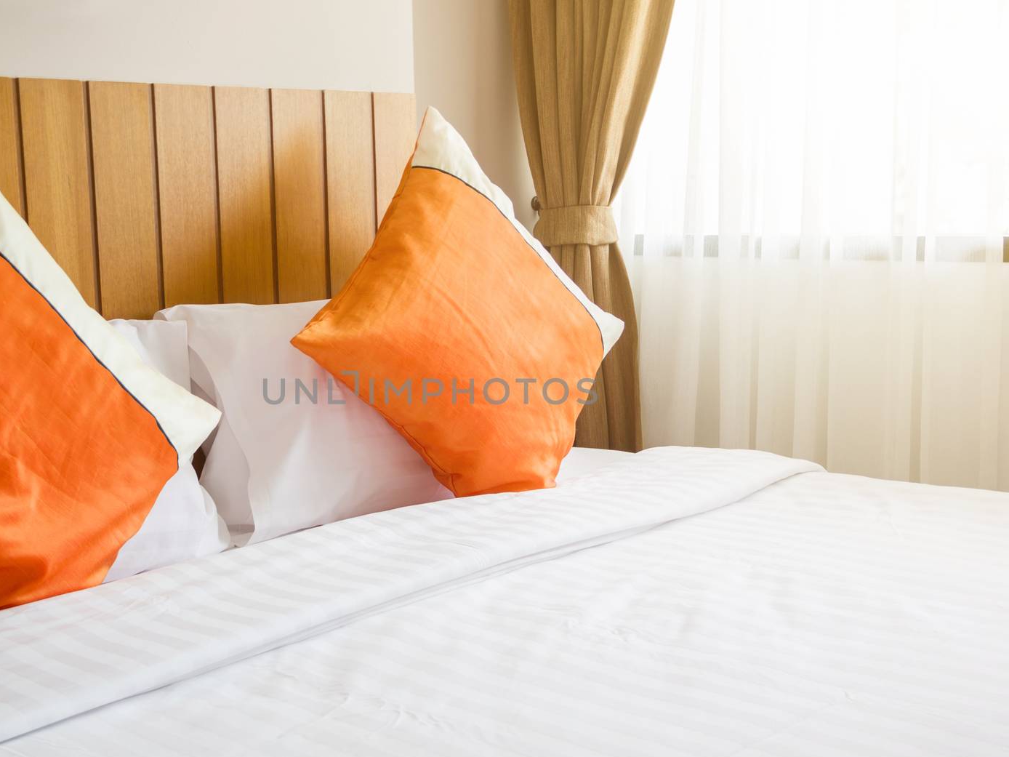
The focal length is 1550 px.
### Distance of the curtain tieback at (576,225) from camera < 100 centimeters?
no

